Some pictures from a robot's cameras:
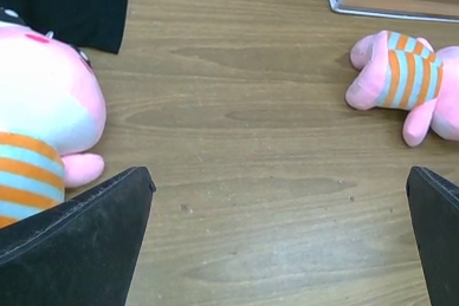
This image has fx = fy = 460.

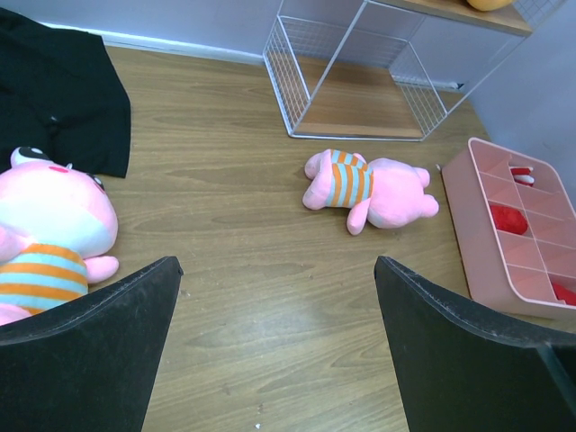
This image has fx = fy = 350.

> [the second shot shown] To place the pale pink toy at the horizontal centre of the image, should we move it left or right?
right
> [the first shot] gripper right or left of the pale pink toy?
left
